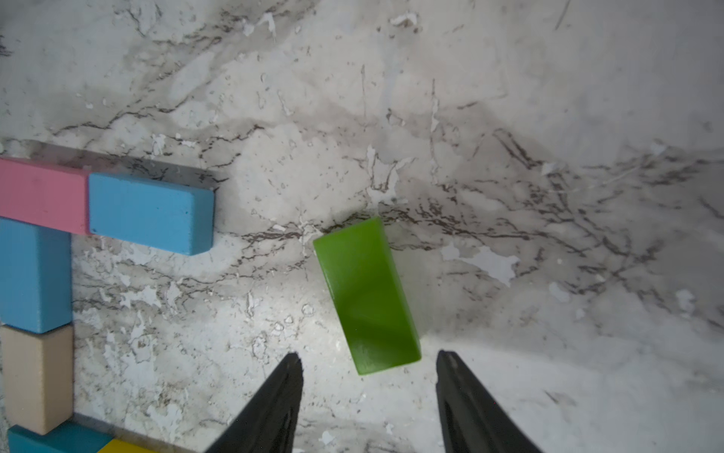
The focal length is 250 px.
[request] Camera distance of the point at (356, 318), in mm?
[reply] 109 mm
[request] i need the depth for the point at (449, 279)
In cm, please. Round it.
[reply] 12 cm
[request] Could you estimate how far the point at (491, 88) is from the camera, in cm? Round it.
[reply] 10 cm
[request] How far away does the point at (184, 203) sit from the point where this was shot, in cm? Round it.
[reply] 11 cm
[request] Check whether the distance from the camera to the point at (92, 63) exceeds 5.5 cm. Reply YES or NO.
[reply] YES
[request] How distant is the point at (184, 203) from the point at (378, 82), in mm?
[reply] 101 mm
